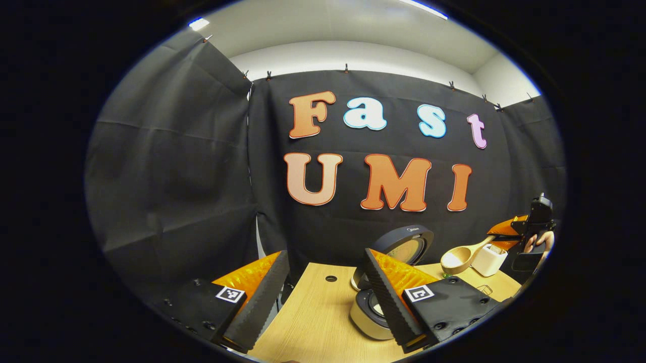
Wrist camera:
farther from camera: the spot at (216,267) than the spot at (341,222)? no
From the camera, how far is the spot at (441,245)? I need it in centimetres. 71.8 centimetres
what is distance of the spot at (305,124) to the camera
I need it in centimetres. 84.4 centimetres
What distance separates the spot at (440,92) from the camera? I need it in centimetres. 67.5 centimetres
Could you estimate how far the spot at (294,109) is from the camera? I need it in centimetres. 85.1 centimetres
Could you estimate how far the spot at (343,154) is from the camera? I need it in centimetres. 80.5 centimetres
